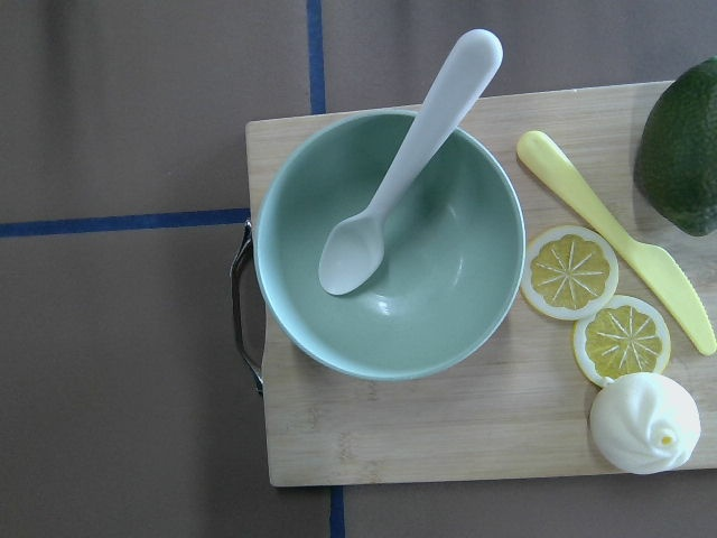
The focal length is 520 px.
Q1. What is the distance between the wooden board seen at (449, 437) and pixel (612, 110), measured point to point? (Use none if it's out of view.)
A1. The vector from the wooden board seen at (449, 437) to pixel (612, 110) has a length of 9.0 in.

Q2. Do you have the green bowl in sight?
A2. yes

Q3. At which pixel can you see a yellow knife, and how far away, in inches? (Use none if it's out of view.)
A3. (617, 235), 12.6 in

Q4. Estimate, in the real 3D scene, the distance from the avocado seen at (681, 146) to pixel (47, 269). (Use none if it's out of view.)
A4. From the avocado seen at (681, 146) to pixel (47, 269) it is 16.1 in.

